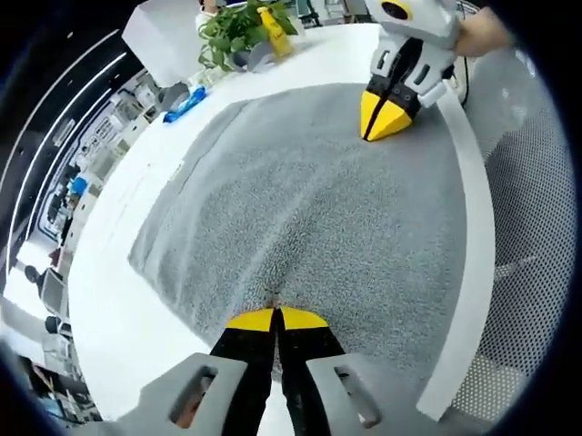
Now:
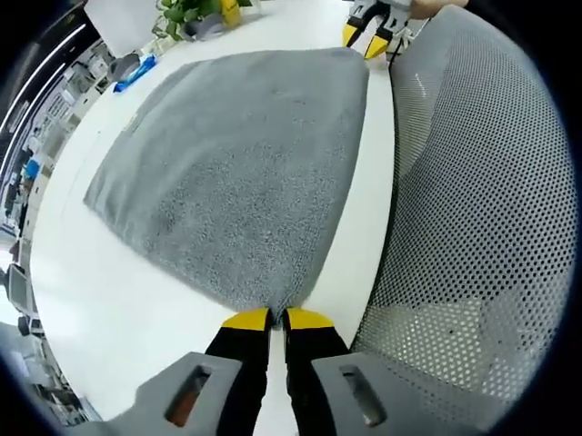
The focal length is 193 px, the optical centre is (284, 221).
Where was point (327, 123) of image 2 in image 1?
[427, 186]
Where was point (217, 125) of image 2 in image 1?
[295, 185]
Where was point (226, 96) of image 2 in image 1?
[298, 145]
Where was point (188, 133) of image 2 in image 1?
[257, 191]
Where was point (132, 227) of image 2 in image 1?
[190, 303]
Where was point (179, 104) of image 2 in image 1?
[238, 151]
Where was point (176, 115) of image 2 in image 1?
[237, 165]
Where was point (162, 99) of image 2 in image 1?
[215, 142]
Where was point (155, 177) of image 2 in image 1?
[219, 247]
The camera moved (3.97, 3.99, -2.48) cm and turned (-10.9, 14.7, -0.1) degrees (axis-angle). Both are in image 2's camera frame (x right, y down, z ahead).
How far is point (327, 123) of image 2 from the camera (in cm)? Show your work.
Same point in image 1: (427, 186)
Lens distortion: too large to triangulate
Depth ≈ 16.4 cm
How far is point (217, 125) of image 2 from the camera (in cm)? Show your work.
Same point in image 1: (295, 185)
Lens distortion: too large to triangulate
Depth ≈ 17.9 cm
